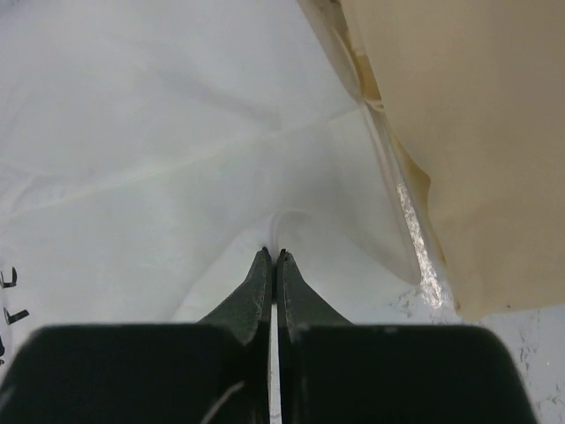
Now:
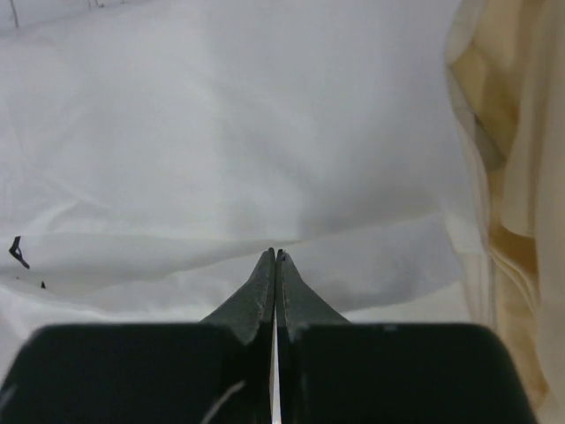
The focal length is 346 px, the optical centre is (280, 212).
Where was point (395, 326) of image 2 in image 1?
on the gripper
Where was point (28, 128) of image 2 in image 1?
out of view
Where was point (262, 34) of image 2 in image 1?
out of view
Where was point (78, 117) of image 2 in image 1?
[21, 103]
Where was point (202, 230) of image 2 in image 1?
[143, 168]
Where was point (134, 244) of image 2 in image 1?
[89, 201]
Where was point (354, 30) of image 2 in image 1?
out of view
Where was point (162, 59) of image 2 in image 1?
[79, 31]
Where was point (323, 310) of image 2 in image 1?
on the gripper
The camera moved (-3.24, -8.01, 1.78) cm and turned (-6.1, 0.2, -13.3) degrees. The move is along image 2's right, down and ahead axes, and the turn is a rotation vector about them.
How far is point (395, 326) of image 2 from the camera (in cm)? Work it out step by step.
Same point in image 1: it moves with the camera, so can't triangulate
Depth by eye ~ 3.4 cm
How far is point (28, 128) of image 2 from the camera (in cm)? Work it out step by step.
Same point in image 1: out of view, so can't triangulate
Depth by eye ~ 21.0 cm
